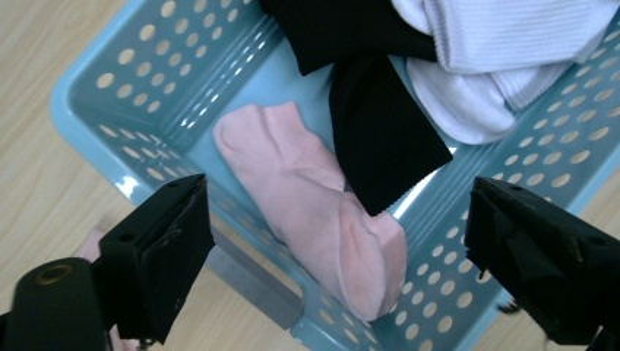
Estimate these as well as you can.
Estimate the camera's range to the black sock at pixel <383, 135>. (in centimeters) 21.3 centimeters
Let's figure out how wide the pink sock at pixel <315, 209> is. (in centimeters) 5.5 centimeters
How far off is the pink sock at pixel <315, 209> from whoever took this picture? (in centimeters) 18.4 centimeters
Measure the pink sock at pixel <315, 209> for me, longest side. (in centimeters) 15.7 centimeters
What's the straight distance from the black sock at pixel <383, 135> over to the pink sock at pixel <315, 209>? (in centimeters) 7.2 centimeters
